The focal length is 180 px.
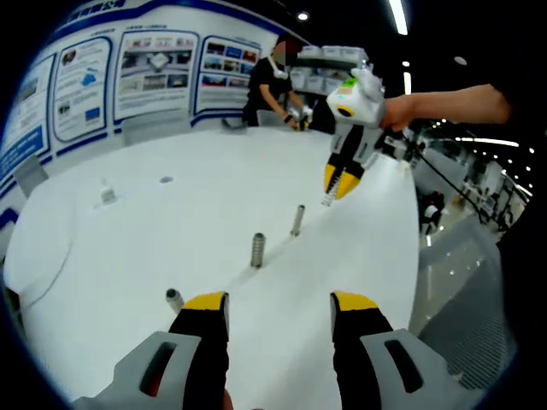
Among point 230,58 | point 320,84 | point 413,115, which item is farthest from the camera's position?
point 320,84

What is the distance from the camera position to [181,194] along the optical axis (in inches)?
14.57

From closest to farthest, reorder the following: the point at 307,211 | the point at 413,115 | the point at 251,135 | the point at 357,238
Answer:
the point at 413,115 → the point at 357,238 → the point at 307,211 → the point at 251,135

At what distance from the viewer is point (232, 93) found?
2.074 m

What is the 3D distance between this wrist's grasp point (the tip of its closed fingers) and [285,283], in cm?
12.1

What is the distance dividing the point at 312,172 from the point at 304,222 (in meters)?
0.295

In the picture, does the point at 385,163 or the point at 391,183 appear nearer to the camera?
the point at 391,183

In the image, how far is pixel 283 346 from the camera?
0.508 ft

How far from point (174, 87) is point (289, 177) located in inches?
77.57

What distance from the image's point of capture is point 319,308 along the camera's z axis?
0.201 m

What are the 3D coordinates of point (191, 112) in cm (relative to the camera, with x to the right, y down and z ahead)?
(-103.8, -117.8, 180.3)

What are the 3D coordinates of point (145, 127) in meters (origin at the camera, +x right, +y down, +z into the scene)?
(-0.699, -0.437, 0.712)

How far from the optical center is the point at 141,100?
48.98 inches

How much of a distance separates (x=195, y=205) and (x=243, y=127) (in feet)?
2.591

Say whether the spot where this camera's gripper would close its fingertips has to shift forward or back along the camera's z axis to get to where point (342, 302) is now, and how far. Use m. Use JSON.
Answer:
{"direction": "back", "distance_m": 0.030}

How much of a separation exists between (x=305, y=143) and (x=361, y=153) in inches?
32.55

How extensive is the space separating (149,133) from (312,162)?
2.838 feet

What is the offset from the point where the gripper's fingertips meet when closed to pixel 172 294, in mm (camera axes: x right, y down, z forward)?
(-97, 18, 15)

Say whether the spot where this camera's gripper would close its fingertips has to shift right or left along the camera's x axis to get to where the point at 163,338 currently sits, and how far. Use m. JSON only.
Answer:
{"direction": "left", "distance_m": 0.051}

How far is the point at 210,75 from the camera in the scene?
1.690 meters

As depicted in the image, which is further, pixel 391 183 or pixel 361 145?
pixel 391 183

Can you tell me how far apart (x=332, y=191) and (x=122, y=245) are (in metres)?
0.363

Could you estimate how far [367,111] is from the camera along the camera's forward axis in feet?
0.635

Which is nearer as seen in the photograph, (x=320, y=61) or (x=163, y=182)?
(x=163, y=182)

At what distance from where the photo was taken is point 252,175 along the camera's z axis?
1.654ft

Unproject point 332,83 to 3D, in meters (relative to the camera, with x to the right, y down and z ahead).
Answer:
(0.765, -1.737, 1.979)

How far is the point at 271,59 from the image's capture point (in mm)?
1104
